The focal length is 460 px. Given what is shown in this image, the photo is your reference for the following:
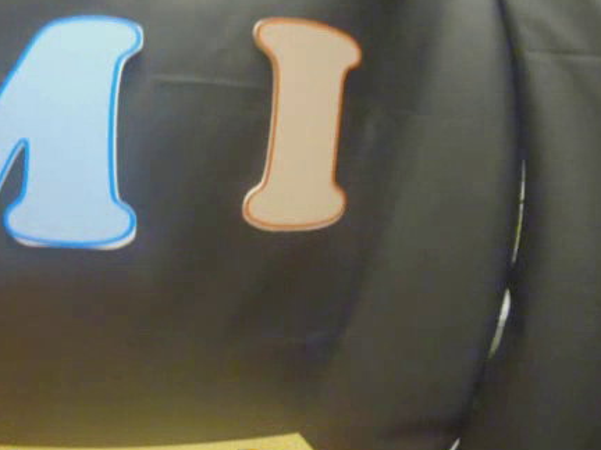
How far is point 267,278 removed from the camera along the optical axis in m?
0.59

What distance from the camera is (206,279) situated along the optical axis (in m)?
0.55

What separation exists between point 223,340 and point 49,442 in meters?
0.32

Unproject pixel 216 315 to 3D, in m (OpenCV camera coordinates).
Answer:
(-0.108, 0.136, 0.570)

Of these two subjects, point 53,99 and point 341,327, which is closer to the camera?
point 53,99

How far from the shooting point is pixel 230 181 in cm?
54.3

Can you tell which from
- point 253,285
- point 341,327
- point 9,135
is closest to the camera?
point 9,135

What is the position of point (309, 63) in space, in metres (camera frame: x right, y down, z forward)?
(0.028, -0.246, 0.575)

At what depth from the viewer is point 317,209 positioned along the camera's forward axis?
1.984 feet

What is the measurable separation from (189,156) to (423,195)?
0.36 meters

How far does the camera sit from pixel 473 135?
26.79 inches

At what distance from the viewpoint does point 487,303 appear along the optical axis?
0.67 metres

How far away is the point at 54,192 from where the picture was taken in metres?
0.44

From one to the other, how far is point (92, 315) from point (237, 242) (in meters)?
0.21

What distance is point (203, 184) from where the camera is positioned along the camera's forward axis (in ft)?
1.73

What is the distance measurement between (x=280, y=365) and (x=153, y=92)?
1.532 feet

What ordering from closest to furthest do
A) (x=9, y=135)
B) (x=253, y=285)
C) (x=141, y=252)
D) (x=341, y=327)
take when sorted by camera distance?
(x=9, y=135), (x=141, y=252), (x=253, y=285), (x=341, y=327)

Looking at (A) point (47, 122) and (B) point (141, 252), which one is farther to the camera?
(B) point (141, 252)

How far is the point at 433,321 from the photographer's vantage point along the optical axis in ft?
2.18

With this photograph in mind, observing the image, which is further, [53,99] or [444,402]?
[444,402]

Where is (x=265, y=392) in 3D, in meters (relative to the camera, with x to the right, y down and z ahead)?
(-0.041, 0.288, 0.642)

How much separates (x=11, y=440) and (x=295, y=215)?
0.55 metres

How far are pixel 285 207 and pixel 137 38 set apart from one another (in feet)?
1.00
